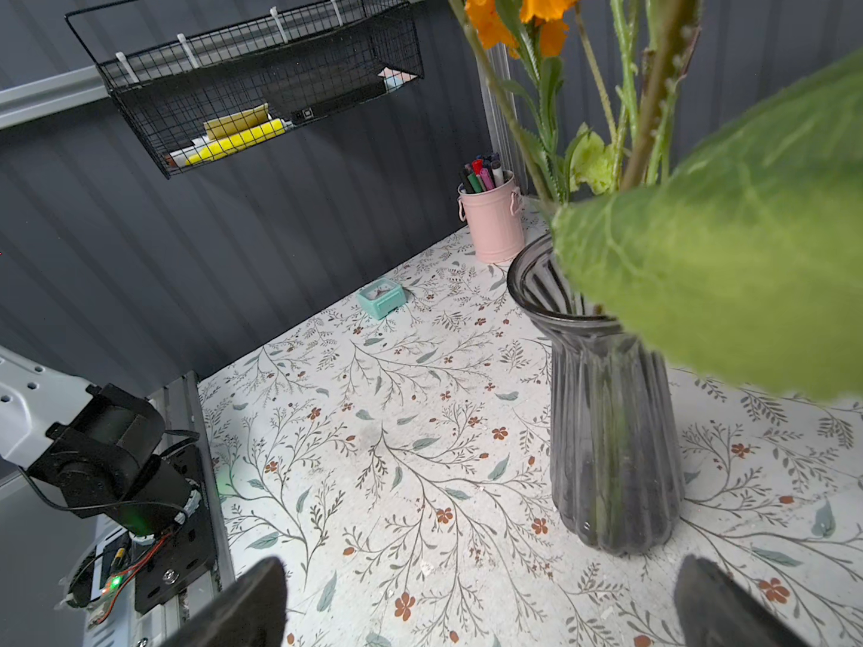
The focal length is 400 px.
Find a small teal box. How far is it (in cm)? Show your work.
Position in the image: (381, 297)
Endpoints: (363, 309), (400, 284)
Span in the image = √((400 − 363)² + (309 − 284)²) = 45 px
True span ≈ 7.1 cm
Depth = focal length × true span ÷ span in the image = 400 × 7.1 ÷ 45 = 63.1 cm
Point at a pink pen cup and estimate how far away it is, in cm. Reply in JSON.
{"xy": [492, 217], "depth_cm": 65.6}
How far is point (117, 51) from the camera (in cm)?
50.8
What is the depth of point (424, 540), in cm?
35.8
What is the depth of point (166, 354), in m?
0.665
